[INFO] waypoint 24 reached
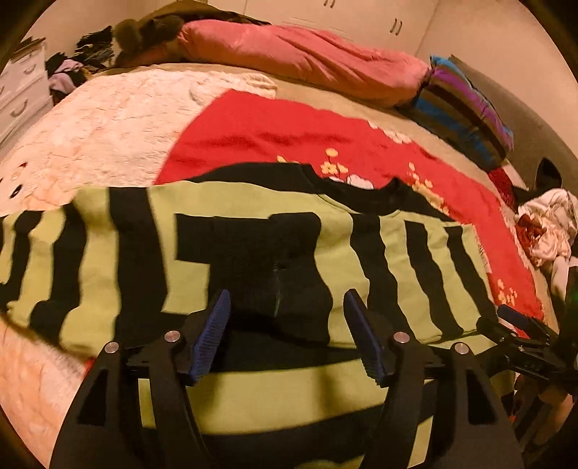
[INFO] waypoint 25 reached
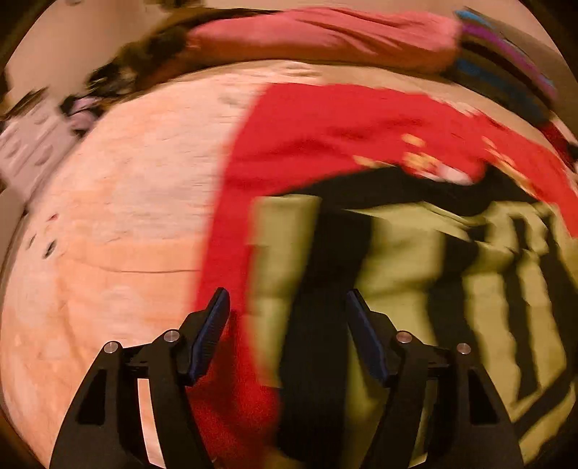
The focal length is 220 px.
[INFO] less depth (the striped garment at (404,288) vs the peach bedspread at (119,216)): the striped garment
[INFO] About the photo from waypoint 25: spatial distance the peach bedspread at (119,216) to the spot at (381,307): 25.8 centimetres
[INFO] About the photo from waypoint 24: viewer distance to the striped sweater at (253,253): 16.8 centimetres
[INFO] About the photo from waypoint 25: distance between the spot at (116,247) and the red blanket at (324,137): 23.2 centimetres
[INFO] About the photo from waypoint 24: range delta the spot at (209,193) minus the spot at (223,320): 8.9 centimetres
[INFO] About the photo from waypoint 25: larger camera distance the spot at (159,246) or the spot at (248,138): the spot at (248,138)
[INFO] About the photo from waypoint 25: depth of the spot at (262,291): 13.2 centimetres
